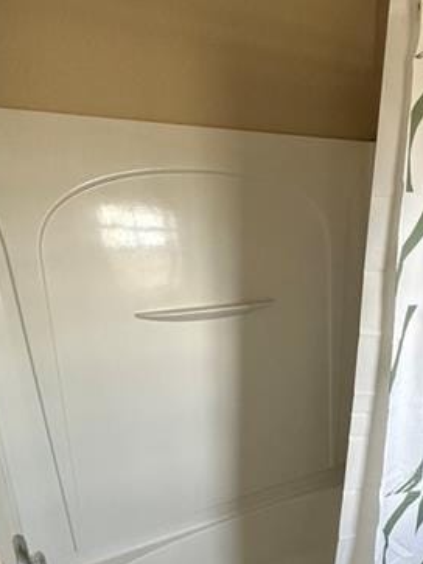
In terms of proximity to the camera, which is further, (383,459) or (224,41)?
(224,41)

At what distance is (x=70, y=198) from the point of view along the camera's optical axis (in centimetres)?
157

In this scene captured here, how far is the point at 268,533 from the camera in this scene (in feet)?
5.86

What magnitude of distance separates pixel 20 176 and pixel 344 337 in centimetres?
127

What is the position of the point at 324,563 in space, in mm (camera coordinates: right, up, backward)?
(469, -1185, -1773)

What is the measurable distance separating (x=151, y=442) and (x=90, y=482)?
0.24 m

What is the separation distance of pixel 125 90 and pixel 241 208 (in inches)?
18.9

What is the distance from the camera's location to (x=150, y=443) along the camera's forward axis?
1.65 metres

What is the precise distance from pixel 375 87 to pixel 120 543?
196 cm

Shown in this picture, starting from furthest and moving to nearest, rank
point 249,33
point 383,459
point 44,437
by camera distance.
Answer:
1. point 249,33
2. point 44,437
3. point 383,459

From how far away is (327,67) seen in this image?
1.94 meters

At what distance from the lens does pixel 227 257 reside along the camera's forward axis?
175 cm

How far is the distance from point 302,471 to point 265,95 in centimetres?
143

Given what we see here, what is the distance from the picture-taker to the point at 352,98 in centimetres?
198

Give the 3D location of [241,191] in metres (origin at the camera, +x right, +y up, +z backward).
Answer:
(0.12, 0.28, -1.77)

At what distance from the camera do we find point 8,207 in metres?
1.50

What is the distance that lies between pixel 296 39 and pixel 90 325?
3.96 ft

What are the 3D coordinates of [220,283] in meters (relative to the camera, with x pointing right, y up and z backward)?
(0.04, -0.03, -1.74)

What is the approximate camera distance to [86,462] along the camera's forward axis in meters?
1.57

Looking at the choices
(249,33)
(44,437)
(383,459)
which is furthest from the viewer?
(249,33)

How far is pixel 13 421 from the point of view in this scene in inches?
58.2

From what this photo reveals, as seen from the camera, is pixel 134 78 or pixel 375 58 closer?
pixel 134 78

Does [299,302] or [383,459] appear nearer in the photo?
[383,459]
